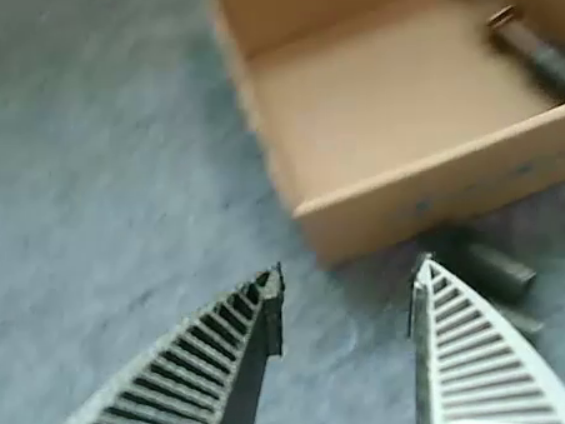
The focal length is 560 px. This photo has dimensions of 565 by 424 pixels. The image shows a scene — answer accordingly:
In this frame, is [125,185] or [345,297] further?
[125,185]

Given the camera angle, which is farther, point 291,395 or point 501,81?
point 501,81

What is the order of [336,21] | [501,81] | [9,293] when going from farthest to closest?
[336,21] > [9,293] > [501,81]

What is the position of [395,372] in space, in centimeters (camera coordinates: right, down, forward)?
(4.3, 6.1, 21.6)

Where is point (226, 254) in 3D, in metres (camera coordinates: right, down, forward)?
(-0.026, 0.020, 0.264)

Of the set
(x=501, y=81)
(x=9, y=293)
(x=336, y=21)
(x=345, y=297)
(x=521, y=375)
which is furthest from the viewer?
(x=336, y=21)

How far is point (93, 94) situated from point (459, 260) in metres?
0.24

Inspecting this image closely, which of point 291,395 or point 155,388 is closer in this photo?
point 155,388

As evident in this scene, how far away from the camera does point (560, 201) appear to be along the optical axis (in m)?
0.23

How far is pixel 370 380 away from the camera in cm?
21.7

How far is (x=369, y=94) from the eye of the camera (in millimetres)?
284

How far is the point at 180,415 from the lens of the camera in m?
0.09

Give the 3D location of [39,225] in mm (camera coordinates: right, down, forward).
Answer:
(-127, 7, 306)

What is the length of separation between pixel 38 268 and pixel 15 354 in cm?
4.3

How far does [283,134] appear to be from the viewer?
0.938ft

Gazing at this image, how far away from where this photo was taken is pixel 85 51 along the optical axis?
0.37 metres

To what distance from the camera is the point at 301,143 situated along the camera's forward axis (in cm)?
28.0

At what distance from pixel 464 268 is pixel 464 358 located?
0.13 meters

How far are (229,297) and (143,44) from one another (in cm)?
28.3

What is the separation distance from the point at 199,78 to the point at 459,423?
281mm

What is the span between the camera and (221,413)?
0.09 metres

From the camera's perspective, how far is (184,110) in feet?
1.05

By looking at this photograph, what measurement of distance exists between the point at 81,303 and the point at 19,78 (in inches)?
7.25
